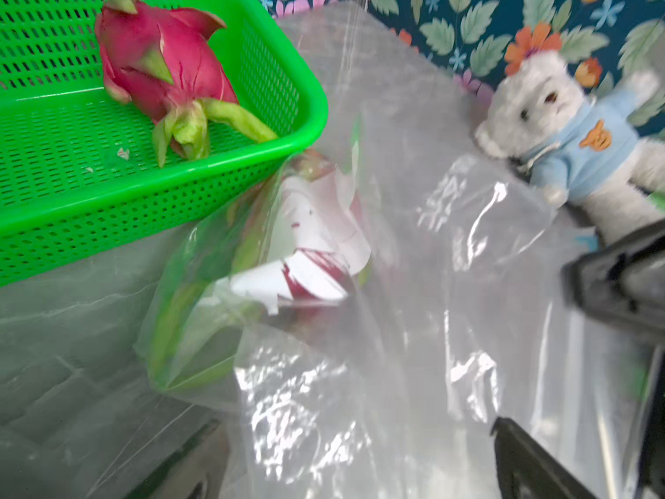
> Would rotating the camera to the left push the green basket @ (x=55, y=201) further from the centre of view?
No.
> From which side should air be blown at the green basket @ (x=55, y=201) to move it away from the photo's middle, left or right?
Right.
